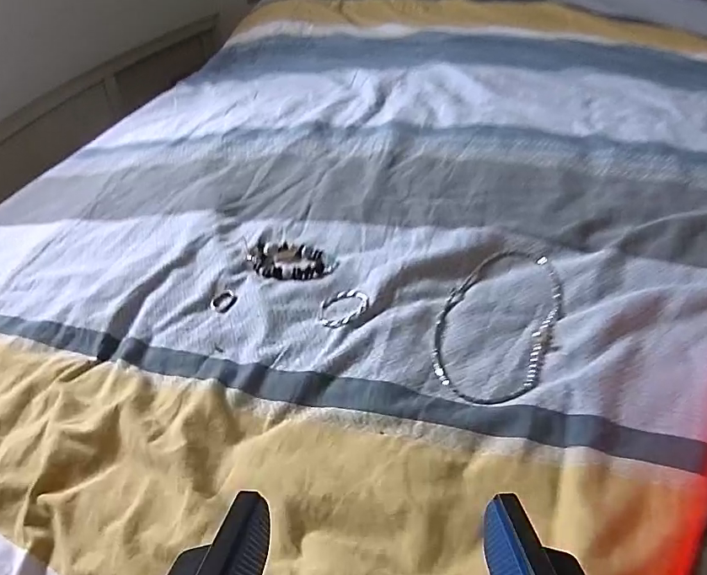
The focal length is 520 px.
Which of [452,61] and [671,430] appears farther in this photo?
[452,61]

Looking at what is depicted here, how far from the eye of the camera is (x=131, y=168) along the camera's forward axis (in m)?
0.750

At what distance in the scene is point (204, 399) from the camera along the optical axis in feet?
1.122

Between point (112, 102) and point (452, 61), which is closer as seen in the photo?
point (452, 61)

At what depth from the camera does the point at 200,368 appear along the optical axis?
37.2cm

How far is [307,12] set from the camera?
1400 millimetres

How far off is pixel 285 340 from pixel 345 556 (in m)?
0.178

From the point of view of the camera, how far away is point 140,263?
1.640 feet

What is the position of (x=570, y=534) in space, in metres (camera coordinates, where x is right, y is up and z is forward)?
(0.110, -0.121, 0.225)

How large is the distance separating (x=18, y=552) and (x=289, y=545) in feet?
0.656

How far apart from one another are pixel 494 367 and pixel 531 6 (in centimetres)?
127.2

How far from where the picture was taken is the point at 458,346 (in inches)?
13.58

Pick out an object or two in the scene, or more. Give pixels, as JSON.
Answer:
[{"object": "small ring", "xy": [225, 303]}, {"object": "beaded bracelet", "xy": [292, 260]}, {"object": "silver chain necklace", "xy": [500, 330]}, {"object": "silver bracelet", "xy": [345, 307]}]

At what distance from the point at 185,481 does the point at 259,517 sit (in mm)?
208

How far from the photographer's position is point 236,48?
1.353m

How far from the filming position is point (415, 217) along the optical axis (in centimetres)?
47.6

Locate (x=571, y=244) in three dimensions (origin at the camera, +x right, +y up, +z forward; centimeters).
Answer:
(18.4, 4.1, 41.5)

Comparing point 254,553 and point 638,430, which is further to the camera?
point 638,430
